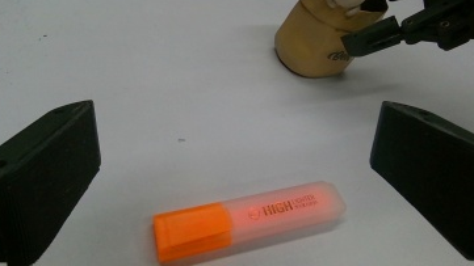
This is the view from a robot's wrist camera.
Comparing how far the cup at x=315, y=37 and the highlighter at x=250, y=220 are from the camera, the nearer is the highlighter.
